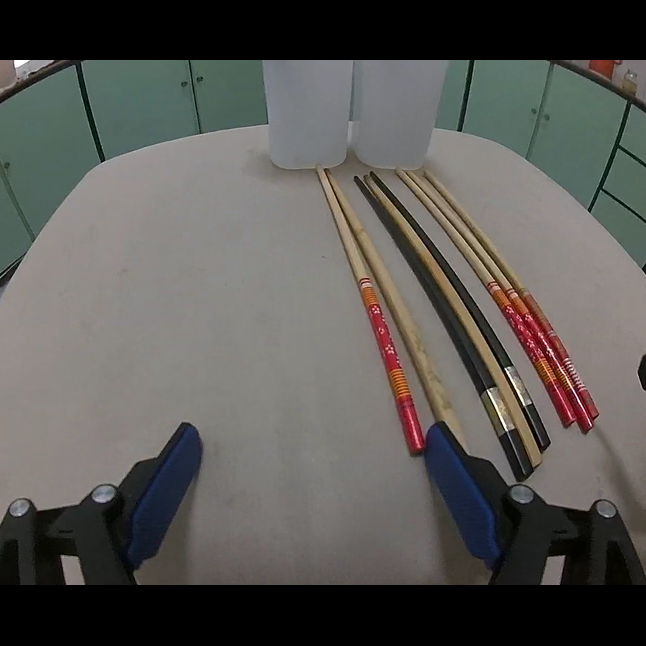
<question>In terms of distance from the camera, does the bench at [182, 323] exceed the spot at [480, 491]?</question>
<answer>Yes.</answer>
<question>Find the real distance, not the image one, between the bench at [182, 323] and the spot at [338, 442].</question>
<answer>9.4 cm.</answer>
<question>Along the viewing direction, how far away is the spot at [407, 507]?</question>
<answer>9.9 cm.</answer>
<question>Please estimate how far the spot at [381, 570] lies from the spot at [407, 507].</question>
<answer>2.5 cm.</answer>
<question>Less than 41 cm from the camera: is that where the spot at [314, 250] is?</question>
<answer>Yes.</answer>
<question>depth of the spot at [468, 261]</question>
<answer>18.9 cm.</answer>
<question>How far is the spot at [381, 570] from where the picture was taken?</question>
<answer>8.4 cm.</answer>
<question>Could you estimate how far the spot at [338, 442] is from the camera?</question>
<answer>11.6 cm.</answer>
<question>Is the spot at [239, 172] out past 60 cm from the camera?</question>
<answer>No.</answer>
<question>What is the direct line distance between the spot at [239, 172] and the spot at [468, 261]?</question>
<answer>20.3 cm.</answer>
